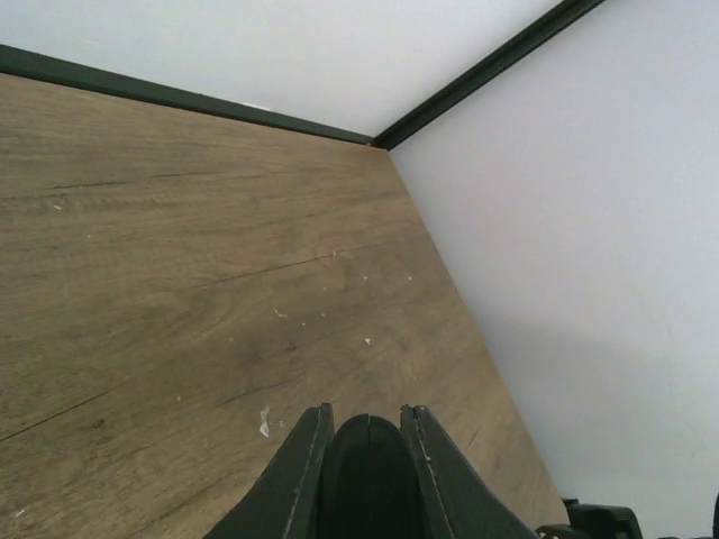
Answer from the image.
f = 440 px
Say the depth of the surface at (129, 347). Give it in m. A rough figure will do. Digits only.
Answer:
0.27
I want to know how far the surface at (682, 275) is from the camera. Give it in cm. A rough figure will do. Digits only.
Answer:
64
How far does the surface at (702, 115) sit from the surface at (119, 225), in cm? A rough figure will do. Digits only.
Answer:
74
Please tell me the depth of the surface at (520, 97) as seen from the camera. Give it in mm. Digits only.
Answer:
718
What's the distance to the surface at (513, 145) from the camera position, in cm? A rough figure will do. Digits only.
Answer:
73
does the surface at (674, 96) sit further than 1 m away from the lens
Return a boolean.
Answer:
False
